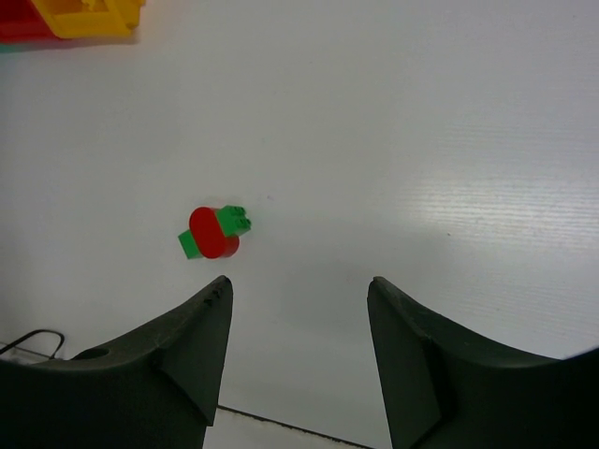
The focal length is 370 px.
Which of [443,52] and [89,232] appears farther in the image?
[89,232]

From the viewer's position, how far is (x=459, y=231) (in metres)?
0.36

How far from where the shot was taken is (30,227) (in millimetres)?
559

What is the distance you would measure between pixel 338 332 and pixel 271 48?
33.6 cm

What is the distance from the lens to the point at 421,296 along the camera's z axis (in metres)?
0.38

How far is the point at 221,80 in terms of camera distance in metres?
0.45

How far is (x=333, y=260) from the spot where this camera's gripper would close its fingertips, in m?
0.26

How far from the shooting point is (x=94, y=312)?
51.8 centimetres

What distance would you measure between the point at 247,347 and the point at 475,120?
1.160 ft

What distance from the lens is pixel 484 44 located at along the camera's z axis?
35.7 cm

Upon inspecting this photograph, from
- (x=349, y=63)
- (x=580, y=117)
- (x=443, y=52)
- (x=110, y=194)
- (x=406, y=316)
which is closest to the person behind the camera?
(x=406, y=316)

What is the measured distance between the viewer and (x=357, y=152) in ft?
1.30

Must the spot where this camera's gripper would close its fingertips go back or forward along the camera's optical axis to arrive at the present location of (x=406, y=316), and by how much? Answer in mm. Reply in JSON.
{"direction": "back", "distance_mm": 50}

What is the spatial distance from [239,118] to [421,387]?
1.348 ft

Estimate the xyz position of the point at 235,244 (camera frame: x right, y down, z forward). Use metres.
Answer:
(-0.081, 0.021, 0.436)

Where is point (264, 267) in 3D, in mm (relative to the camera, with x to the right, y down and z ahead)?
(-47, 48, 433)

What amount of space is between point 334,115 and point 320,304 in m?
0.21

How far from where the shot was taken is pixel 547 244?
0.34 m

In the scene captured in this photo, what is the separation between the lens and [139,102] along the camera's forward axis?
0.49m

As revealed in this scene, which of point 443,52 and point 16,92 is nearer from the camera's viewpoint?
point 443,52

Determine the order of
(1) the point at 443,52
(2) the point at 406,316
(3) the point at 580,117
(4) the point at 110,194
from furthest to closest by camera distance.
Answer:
(4) the point at 110,194 → (1) the point at 443,52 → (3) the point at 580,117 → (2) the point at 406,316

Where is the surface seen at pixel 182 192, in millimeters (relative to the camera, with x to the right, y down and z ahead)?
(-156, -45, 470)

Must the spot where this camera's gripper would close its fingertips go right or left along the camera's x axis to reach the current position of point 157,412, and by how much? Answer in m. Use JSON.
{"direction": "left", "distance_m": 0.027}

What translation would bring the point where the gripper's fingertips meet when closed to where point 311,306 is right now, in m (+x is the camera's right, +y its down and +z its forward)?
(0.010, 0.066, 0.266)

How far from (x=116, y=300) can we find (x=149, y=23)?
14.89 inches

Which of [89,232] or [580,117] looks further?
[89,232]
